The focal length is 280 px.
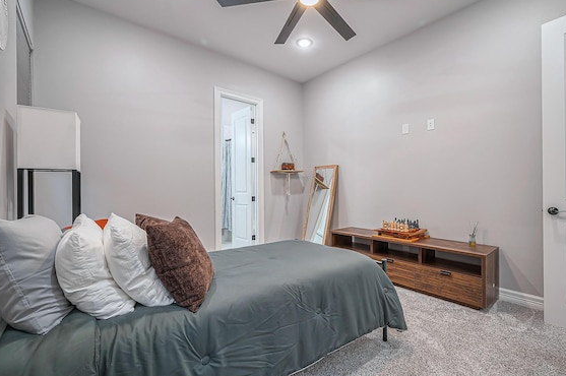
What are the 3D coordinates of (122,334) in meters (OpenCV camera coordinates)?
(-0.61, 0.56, 1.11)

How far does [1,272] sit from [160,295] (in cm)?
53

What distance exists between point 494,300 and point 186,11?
4.19m

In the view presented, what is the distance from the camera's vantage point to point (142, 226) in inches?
64.1

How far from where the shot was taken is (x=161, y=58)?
3316 millimetres

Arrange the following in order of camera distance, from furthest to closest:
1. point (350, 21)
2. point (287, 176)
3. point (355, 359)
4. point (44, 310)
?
point (287, 176), point (350, 21), point (355, 359), point (44, 310)

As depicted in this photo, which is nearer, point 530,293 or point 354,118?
point 530,293

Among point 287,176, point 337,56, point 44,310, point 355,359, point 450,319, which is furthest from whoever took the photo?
point 287,176

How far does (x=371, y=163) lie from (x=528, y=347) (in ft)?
7.95

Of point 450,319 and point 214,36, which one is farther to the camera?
point 214,36

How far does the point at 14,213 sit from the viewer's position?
1.93 meters

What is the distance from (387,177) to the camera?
349 centimetres

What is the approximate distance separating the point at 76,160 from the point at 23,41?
1.13 metres

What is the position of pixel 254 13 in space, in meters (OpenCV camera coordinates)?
(-0.29, -1.83, 2.90)

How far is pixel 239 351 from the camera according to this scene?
4.23ft

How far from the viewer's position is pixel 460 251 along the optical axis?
2.44 m

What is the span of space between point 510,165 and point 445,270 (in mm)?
1167

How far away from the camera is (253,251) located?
7.17ft

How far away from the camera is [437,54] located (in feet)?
9.76

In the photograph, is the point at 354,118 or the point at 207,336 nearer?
the point at 207,336

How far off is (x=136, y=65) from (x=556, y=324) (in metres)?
4.60

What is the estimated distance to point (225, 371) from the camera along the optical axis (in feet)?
4.10

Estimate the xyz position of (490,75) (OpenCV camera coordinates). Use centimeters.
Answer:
(205, -111, 258)
